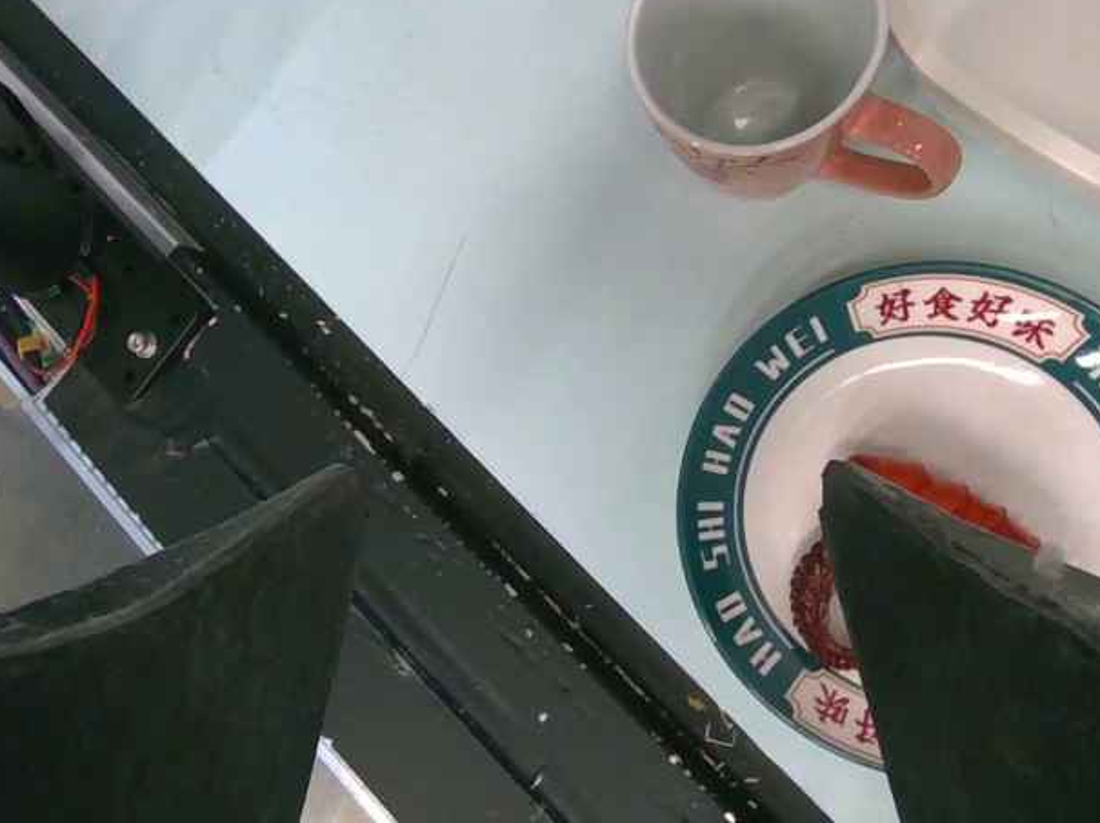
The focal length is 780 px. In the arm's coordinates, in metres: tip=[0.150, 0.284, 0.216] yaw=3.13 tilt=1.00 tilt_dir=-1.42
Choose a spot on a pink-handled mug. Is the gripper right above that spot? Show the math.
Pink-handled mug: pixel (755, 40)
Going straight down, the gripper lands at: (704, 471)
Gap right in the picture ~ 0.027 m
Gap up in the picture ~ 0.168 m
Picture right, in the arm's axes = (cos(yaw), sin(yaw)) = (cos(3.13), sin(3.13)) = (-1.000, 0.012)
Picture up, in the arm's axes = (-sin(yaw), cos(yaw)) = (-0.012, -1.000)
Move = gap right * picture right + gap up * picture up = 0.027 * (-1.000, 0.012) + 0.168 * (-0.012, -1.000) = (-0.029, -0.168) m
Goal = tip + move = (0.150, 0.284) + (-0.029, -0.168) = (0.121, 0.116) m
Distance to move = sqrt((-0.029)**2 + (-0.168)**2) = 0.170 m
Lined up (within 0.02 m)? 0.170 >= 0.02, so no
